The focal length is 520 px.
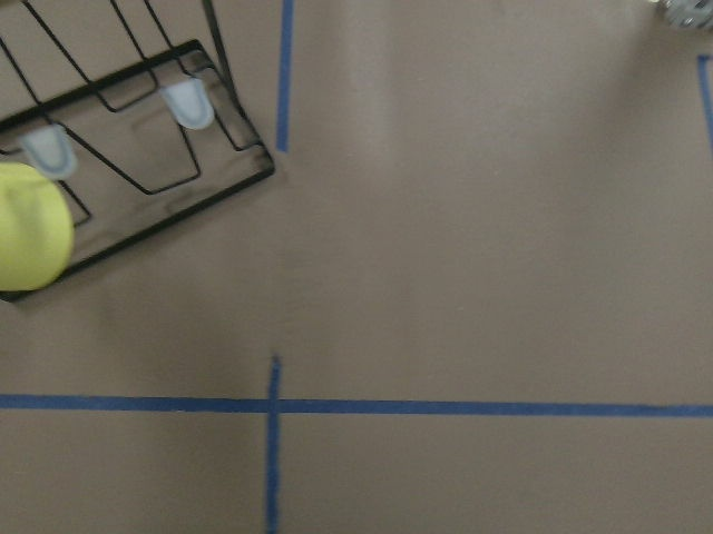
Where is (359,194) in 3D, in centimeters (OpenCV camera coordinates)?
(0.2, -6.3, 43.0)

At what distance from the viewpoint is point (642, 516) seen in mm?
389

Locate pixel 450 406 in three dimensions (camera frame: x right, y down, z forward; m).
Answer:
(0.072, 0.105, 0.396)

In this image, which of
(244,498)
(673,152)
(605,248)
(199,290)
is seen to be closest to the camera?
(244,498)

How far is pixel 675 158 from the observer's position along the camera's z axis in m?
0.468

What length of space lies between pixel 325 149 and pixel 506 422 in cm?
26.3

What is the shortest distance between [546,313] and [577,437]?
98mm

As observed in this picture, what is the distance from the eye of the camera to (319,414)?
38.5 centimetres

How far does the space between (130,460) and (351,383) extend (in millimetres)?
165

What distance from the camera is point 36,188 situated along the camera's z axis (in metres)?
0.291

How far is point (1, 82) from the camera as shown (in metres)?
0.418

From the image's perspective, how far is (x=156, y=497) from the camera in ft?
1.186

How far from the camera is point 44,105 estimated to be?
41.5cm

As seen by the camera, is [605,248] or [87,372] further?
[605,248]

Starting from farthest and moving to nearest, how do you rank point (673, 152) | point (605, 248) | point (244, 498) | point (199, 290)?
point (673, 152)
point (605, 248)
point (199, 290)
point (244, 498)

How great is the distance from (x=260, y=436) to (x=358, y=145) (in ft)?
0.810

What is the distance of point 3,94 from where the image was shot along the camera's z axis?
0.416 meters

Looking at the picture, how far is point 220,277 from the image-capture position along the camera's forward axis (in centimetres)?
40.2

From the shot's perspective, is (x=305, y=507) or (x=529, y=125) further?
(x=529, y=125)

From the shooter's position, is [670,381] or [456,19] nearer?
[670,381]

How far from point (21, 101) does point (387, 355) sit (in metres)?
0.357

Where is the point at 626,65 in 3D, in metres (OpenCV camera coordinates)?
(0.255, -0.194, 0.488)

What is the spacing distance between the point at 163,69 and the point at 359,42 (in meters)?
0.171
